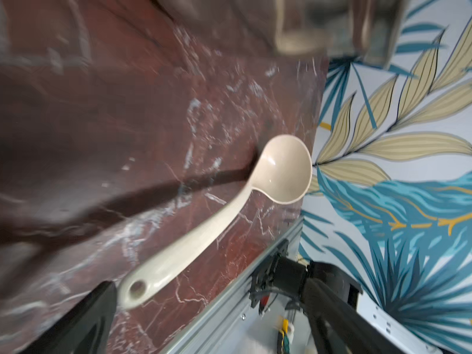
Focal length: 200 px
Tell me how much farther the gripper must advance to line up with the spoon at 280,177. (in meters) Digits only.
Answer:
0.198
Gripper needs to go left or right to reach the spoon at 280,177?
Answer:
right
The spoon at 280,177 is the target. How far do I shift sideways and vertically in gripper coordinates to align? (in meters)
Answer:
right: 0.103, down: 0.046
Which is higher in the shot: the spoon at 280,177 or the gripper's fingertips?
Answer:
the spoon at 280,177
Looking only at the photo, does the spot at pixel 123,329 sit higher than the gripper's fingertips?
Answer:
no
